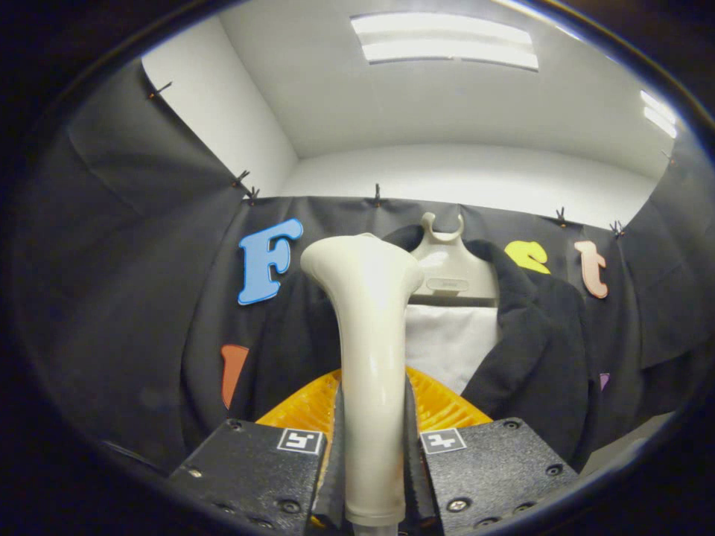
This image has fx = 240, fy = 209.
Q1. how far behind pixel (x=310, y=356), depth-wise, is pixel (x=476, y=196) (mm)? Just the number.
A1. 835

Q2. Length of the straight line joining pixel (x=216, y=171) and pixel (x=310, y=356) (mm)? Just the number.
A2. 1033

Q3. Pixel (x=383, y=179): how much farther than pixel (x=372, y=406) (mm)? Just the number.
A3. 1253

Q4. What's the front-to-back distance from pixel (x=433, y=355) to pixel (x=216, y=171), relative to the camera (mm)? Just the number.
A4. 649

Q5. From the camera, how far is pixel (x=201, y=304) (mm)? Just the number.
A5. 697

Q6. If I drew a straight line from pixel (x=383, y=179) to pixel (x=433, y=355), how long would it be (mm)? Just the number.
A6. 1343

Q7. Could you work out the distance between pixel (x=476, y=196) and pixel (x=201, y=304) (mm)? Just the number.
A7. 1277

